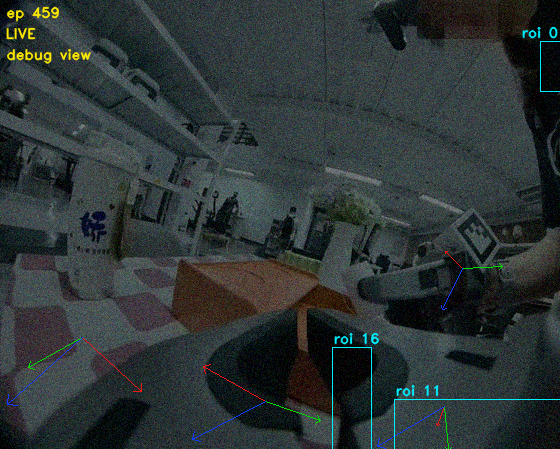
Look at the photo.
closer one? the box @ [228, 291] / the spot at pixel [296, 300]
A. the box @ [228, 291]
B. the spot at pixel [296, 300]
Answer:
A
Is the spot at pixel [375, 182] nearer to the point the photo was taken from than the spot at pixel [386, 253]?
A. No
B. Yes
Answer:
B
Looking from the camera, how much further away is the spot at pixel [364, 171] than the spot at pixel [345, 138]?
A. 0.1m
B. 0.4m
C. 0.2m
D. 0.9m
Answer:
D
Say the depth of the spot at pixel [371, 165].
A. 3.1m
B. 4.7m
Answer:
A
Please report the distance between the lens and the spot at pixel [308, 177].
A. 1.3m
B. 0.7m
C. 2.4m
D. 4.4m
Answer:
D
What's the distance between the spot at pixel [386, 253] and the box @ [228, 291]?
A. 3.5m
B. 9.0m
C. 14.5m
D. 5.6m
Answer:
D
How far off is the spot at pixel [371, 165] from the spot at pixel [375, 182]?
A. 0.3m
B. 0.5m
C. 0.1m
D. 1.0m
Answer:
B
